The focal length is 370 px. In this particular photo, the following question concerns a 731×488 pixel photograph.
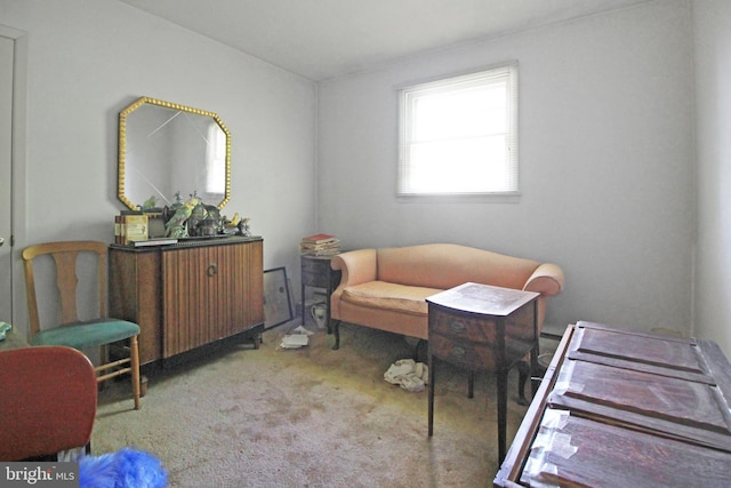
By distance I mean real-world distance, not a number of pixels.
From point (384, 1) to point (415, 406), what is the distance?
108 inches

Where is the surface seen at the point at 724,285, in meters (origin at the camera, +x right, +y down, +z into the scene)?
(1.88, 0.21, 1.92)

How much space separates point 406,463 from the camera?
1726 mm

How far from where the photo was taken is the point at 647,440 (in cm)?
77

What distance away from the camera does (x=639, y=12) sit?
2625 millimetres

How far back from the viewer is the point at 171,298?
2.51 metres

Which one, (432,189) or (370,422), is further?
(432,189)

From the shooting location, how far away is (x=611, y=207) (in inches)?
109

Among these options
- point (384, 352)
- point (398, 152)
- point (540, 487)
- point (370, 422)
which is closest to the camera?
point (540, 487)

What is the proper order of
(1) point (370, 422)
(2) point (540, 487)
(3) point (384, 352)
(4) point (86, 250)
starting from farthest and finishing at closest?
(3) point (384, 352) > (4) point (86, 250) > (1) point (370, 422) > (2) point (540, 487)

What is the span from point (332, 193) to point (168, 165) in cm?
176

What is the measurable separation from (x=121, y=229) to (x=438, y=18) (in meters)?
2.79

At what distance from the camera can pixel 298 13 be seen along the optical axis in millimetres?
2793

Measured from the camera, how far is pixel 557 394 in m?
0.96

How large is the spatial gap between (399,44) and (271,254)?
2.37 m

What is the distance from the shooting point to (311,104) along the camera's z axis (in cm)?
426

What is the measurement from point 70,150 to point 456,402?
2.98 m

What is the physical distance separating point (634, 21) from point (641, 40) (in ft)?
0.50

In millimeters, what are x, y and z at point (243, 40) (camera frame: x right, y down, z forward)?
(-1072, -1792, 3248)

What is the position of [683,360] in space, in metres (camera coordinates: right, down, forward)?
(0.98, 0.36, 1.14)

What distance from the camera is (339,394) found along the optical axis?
7.81ft

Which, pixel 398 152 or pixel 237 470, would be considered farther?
pixel 398 152

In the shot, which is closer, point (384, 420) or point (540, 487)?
point (540, 487)
